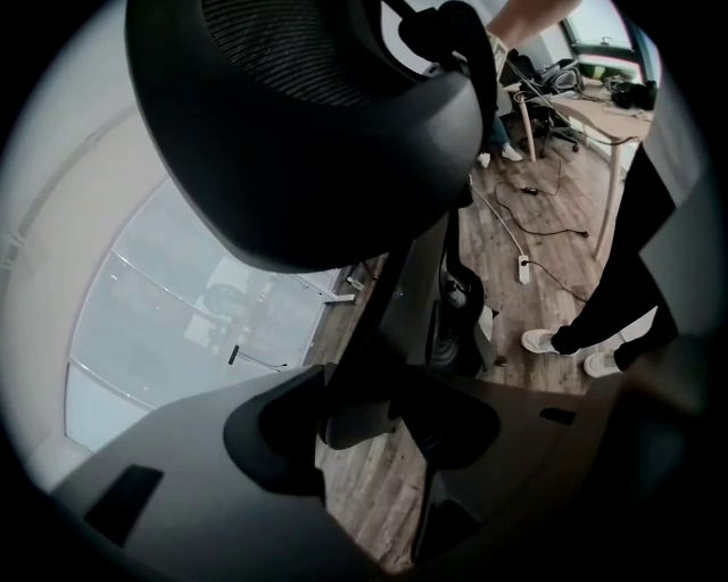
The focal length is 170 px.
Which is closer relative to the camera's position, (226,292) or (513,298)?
(513,298)

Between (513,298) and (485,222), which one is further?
(485,222)

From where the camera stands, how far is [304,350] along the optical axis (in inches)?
75.63

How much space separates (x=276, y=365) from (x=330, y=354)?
2.088 ft

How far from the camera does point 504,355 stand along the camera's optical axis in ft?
2.42

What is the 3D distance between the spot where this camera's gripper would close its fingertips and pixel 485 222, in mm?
1589

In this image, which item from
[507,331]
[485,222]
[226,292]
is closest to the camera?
[507,331]

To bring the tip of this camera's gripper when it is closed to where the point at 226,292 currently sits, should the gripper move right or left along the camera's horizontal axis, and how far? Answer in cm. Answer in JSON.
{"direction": "left", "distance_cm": 135.3}

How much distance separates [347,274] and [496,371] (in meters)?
1.79

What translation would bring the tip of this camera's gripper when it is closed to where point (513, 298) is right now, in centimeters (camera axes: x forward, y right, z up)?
(72.1, 88.5, -0.5)

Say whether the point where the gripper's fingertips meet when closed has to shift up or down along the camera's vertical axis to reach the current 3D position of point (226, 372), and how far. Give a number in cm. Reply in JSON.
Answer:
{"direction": "down", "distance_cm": 77.2}

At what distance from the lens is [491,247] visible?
42.09 inches

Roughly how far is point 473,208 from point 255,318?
239.0 cm

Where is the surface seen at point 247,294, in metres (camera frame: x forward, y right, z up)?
(1.563, -1.193, -0.065)

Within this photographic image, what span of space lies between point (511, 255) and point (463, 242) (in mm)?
396

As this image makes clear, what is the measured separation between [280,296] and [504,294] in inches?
78.76

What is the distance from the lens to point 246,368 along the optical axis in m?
1.46

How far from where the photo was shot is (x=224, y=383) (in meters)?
1.28

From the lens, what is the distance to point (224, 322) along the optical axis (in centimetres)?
138.2

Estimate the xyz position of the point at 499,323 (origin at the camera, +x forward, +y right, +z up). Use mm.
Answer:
(830, 787, -202)

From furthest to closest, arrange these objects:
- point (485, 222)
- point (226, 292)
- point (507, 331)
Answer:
1. point (226, 292)
2. point (485, 222)
3. point (507, 331)

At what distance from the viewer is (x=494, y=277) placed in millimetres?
969

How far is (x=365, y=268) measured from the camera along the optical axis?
6.571 feet

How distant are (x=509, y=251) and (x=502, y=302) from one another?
392 millimetres

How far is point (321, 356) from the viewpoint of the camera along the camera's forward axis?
1756 millimetres

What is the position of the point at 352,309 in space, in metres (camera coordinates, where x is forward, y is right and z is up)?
(1.813, -0.125, -0.226)

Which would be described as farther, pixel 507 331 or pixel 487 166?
pixel 487 166
